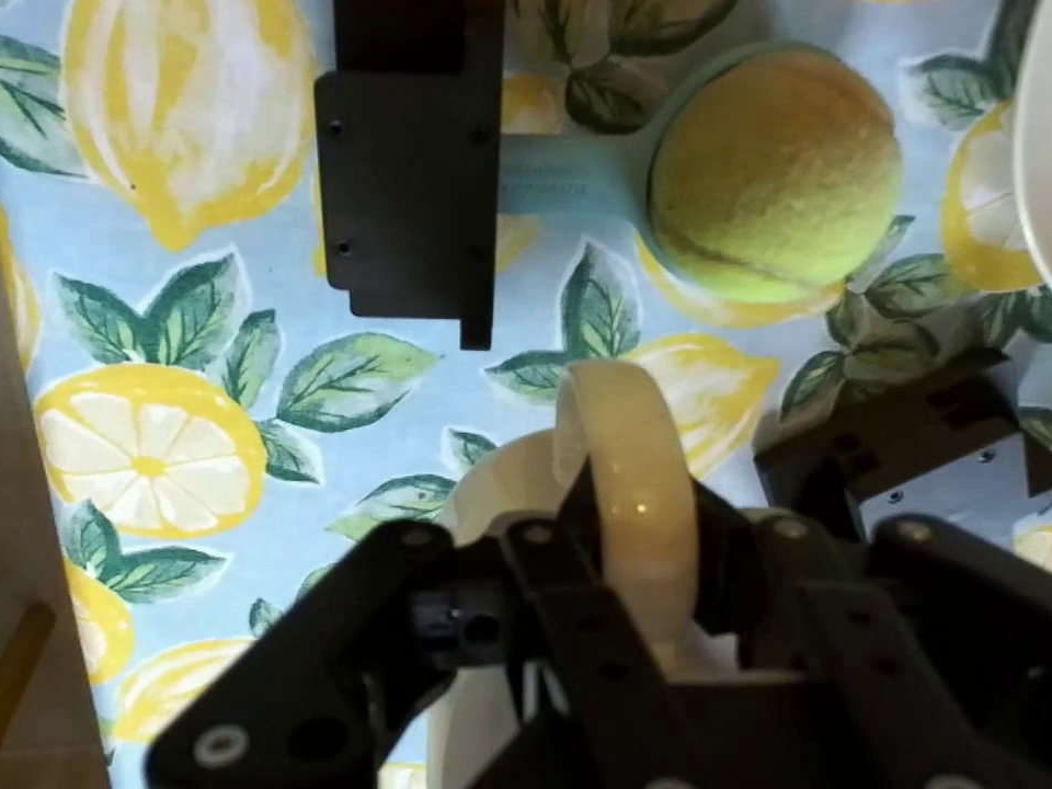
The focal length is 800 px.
Q1. 10 cm wide hole, the yellow-green ball at (777, 176) pass or not
Return a boolean.
A1. True

Q2. What's the distance to the black bracket at (410, 197) from the camera position, in centimeters?
A2. 20.9 cm.

